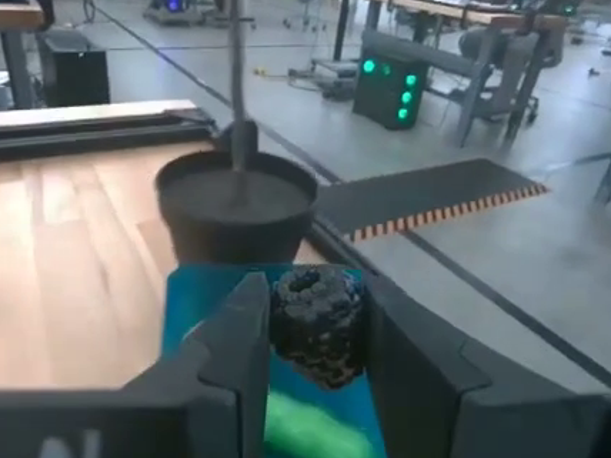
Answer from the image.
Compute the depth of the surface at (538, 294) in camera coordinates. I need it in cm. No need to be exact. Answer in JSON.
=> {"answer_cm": 197}
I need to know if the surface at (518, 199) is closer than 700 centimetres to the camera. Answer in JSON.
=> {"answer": true}
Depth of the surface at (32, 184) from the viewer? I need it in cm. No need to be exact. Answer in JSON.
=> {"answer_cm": 50}
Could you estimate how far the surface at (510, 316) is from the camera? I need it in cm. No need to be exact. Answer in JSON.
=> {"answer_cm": 182}
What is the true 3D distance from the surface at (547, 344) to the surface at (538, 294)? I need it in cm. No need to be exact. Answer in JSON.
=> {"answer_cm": 31}
